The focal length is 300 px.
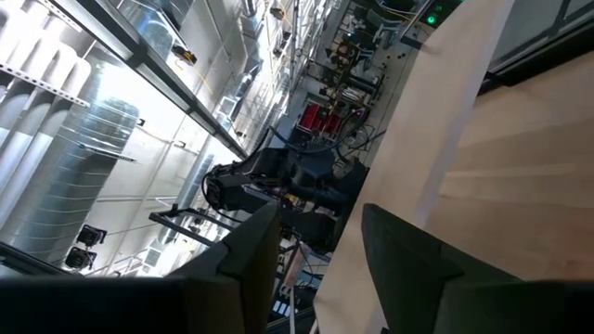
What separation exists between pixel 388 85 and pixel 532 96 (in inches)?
198.68

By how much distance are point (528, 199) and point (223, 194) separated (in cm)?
60.9

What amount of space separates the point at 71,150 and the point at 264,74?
10.925 feet

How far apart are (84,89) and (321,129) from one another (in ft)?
11.702

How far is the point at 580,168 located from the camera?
0.913ft

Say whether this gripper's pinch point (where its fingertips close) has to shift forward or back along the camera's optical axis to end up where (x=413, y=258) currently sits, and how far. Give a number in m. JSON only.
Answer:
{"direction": "back", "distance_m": 0.040}

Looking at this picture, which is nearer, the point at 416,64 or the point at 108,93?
the point at 416,64

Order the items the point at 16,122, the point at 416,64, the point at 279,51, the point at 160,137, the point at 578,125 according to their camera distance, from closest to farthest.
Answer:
1. the point at 578,125
2. the point at 416,64
3. the point at 16,122
4. the point at 160,137
5. the point at 279,51

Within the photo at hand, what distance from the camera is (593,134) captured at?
281 mm

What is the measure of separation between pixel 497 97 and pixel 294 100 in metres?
4.724

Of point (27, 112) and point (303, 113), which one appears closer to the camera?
point (27, 112)

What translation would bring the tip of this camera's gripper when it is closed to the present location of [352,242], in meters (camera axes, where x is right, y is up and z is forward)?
(0.056, -0.073, 0.245)

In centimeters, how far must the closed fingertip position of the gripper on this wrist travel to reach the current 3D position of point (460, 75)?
21.9

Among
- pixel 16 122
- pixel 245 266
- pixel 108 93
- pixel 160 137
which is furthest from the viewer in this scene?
pixel 160 137

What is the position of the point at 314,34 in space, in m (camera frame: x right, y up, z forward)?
(0.300, 2.134, 4.925)

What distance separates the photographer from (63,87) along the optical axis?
1.886 meters

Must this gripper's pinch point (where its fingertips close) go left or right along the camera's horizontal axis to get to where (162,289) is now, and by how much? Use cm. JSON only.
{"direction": "left", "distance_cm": 2.6}

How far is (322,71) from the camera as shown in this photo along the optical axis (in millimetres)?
4993

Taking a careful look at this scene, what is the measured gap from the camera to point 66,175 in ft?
7.515

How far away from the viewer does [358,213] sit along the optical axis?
38.4 centimetres

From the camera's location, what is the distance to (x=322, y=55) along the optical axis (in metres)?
4.955

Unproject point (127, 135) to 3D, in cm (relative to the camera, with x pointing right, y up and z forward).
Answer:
(-157.9, 27.4, 281.5)

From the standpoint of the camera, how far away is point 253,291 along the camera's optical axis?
0.068m

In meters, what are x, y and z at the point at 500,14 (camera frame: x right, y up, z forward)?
(0.170, 0.125, 0.247)

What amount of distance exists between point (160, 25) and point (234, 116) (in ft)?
7.276

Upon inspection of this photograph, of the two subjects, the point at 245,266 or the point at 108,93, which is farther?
the point at 108,93

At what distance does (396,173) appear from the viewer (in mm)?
305
